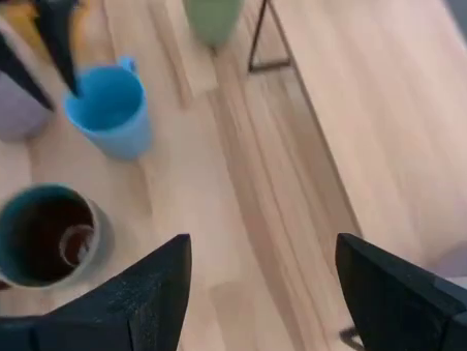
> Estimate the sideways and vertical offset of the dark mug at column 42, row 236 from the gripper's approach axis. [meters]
Move 0.228 meters left and 0.126 meters down.
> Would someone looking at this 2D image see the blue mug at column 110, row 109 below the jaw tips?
No.
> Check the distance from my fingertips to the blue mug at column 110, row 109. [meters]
0.378 meters, roughly.
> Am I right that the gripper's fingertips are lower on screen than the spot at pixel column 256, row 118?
Yes.
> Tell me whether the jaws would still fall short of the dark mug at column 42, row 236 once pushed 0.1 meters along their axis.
Yes.
